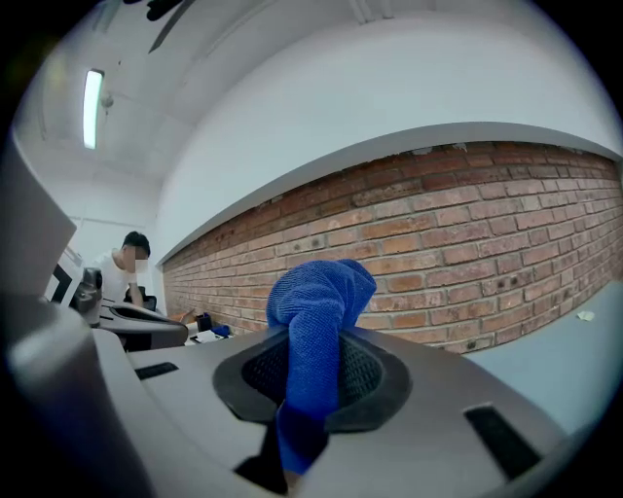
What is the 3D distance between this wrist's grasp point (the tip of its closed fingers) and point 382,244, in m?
0.417

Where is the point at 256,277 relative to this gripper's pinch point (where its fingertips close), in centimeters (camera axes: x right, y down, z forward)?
(-27.6, 8.2, 58.5)

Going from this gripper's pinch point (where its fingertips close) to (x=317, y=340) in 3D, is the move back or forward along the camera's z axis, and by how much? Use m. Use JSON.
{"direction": "back", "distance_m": 0.025}

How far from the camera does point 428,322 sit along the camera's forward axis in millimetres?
362

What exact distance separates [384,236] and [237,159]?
702mm

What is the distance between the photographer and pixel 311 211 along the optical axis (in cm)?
57.3

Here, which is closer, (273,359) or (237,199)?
(273,359)

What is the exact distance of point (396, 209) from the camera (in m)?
0.435

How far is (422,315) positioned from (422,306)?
29mm

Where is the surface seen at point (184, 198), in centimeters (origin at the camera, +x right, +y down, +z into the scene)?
(-98.7, -39.3, 87.5)

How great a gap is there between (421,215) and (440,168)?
0.189 metres

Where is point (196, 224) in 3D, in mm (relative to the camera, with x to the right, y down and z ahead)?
(-730, -162, 764)

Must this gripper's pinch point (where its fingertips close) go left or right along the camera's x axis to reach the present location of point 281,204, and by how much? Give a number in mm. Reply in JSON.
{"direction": "left", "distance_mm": 140}

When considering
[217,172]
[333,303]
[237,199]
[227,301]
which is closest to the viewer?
[333,303]

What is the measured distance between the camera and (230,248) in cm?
81.1

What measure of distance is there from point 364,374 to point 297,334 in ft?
0.150

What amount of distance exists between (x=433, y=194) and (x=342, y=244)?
35.4 cm

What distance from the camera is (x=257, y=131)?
510mm

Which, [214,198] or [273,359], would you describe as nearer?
[273,359]

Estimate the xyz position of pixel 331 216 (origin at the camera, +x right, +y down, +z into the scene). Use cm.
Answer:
(6.4, -12.6, 53.5)

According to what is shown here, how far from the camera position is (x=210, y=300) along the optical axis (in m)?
0.906

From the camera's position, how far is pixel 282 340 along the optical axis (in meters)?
0.080

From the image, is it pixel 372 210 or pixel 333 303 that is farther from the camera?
pixel 372 210

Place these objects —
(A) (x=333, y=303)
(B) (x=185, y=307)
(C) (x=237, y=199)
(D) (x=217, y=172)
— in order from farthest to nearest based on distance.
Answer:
(B) (x=185, y=307)
(D) (x=217, y=172)
(C) (x=237, y=199)
(A) (x=333, y=303)

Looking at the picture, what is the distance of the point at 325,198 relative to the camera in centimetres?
54.9

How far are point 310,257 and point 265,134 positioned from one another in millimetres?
533

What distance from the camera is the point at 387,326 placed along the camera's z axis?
41.8 centimetres
